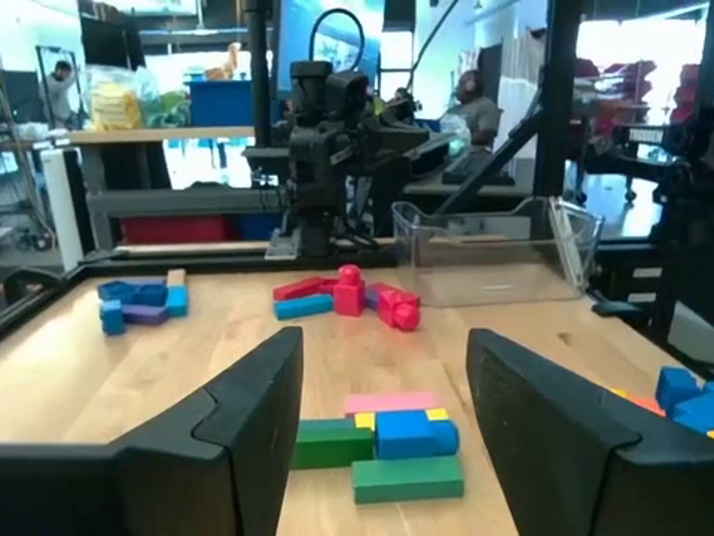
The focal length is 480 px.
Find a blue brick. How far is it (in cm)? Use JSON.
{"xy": [310, 305], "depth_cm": 59.6}
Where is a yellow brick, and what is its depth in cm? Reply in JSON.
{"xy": [362, 417], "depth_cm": 38.0}
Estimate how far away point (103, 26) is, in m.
2.396
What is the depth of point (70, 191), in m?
2.283
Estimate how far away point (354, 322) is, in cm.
57.5
